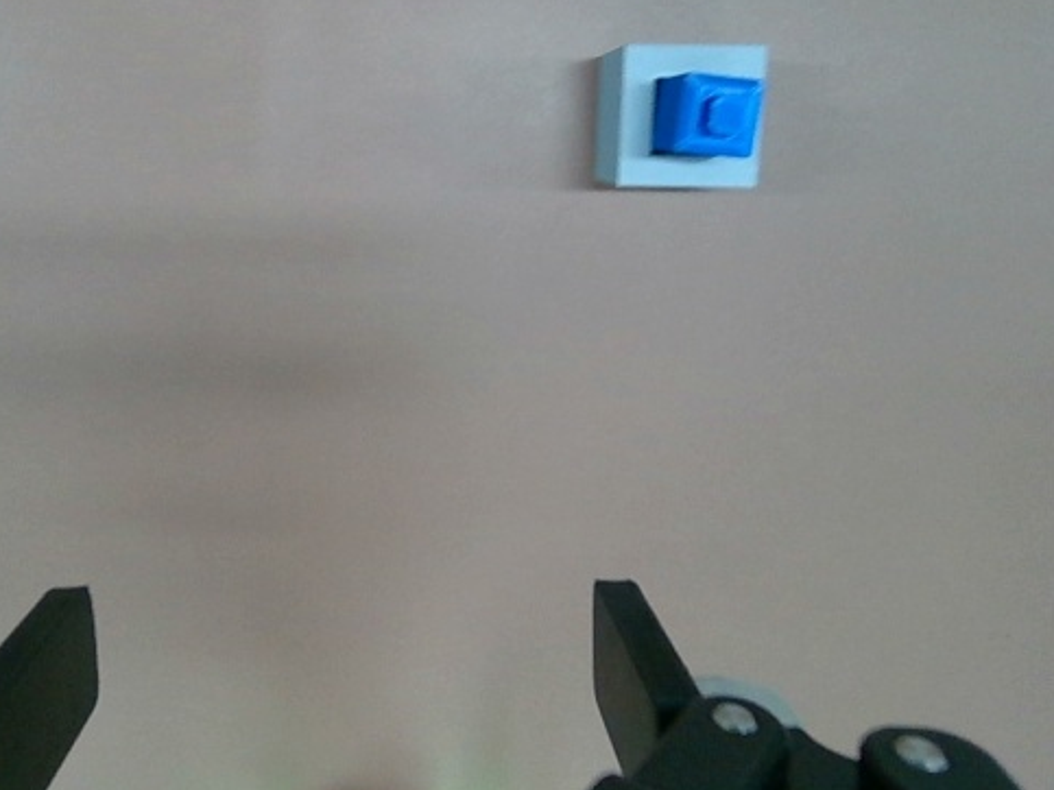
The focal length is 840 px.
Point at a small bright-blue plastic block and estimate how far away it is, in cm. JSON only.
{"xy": [703, 112], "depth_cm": 50.0}
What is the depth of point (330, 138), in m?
0.631
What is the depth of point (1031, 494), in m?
0.668
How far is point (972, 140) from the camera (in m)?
0.620
